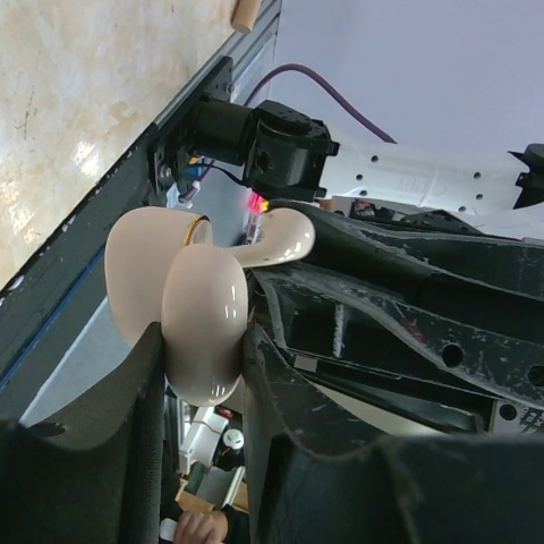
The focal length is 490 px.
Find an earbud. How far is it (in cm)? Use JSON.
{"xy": [287, 243], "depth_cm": 13.5}
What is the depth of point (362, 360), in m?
0.193
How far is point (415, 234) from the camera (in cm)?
16.2
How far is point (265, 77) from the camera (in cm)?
75.4
